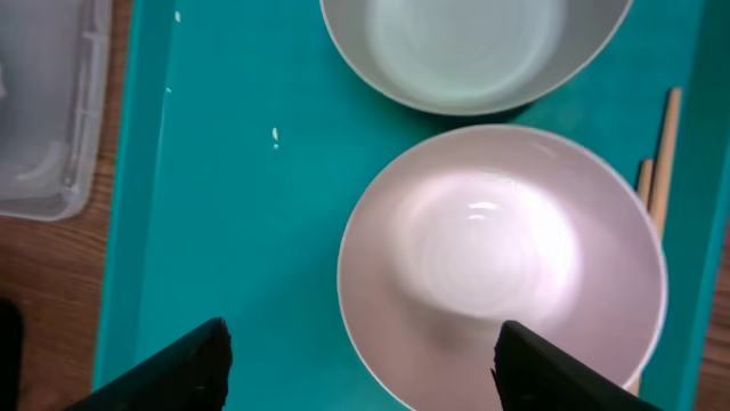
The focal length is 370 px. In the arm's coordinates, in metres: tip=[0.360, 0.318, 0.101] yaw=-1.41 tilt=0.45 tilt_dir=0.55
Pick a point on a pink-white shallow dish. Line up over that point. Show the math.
Pink-white shallow dish: pixel (501, 263)
Going straight down, the gripper lands at: (392, 276)
Offset right in the picture ≈ 0.050 m
Offset up in the picture ≈ 0.005 m
Picture right, in the arm's axes = (cos(yaw), sin(yaw)) = (cos(-1.41), sin(-1.41)) = (0.160, -0.987)
Picture up, in the arm's axes = (-sin(yaw), cos(yaw)) = (0.987, 0.160)
Move = offset right * picture right + offset up * picture up = 0.050 * (0.160, -0.987) + 0.005 * (0.987, 0.160) = (0.013, -0.049) m
New position = tip + move = (0.360, 0.318) + (0.013, -0.049) = (0.373, 0.269) m
Length of the move = sqrt(0.013^2 + (-0.049)^2) = 0.051 m
Lined up before moving (within 0.02 m)? 0.051 >= 0.02, so no
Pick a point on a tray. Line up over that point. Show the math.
Tray: pixel (228, 228)
Going straight down, the gripper lands at: (392, 276)
Offset right in the picture ≈ -0.098 m
Offset up in the picture ≈ 0.017 m
Picture right, in the arm's axes = (cos(yaw), sin(yaw)) = (cos(-1.41), sin(-1.41)) = (0.160, -0.987)
Picture up, in the arm's axes = (-sin(yaw), cos(yaw)) = (0.987, 0.160)
Move = offset right * picture right + offset up * picture up = -0.098 * (0.160, -0.987) + 0.017 * (0.987, 0.160) = (0.001, 0.099) m
New position = tip + move = (0.360, 0.318) + (0.001, 0.099) = (0.361, 0.417) m
Length of the move = sqrt(0.001^2 + 0.099^2) = 0.099 m
Lined up before moving (within 0.02 m)? 0.099 >= 0.02, so no
